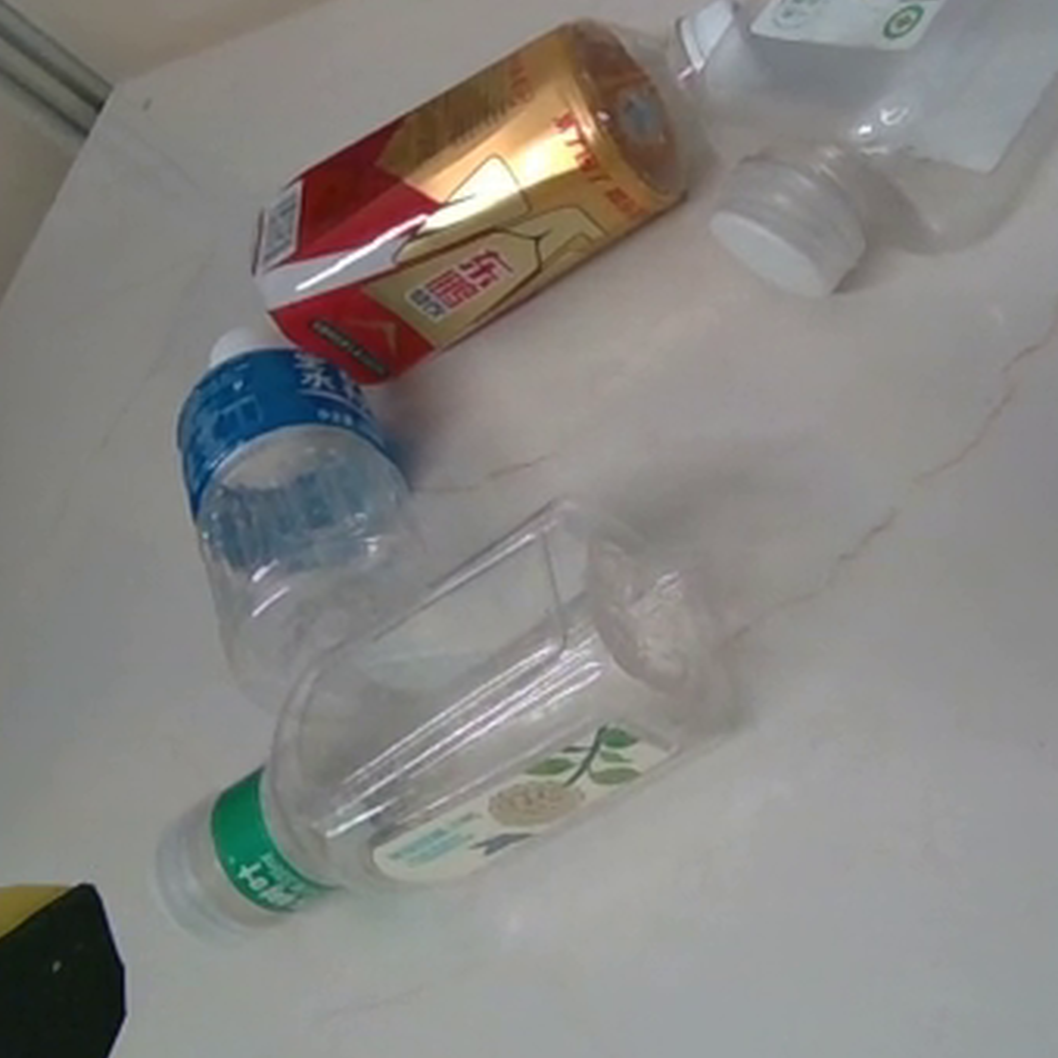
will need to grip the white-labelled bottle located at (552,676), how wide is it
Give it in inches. It's about 2.6 inches across.
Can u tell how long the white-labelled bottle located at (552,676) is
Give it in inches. 6.4 inches end to end.
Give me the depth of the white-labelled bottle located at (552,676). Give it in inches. Looks like 10.8 inches.
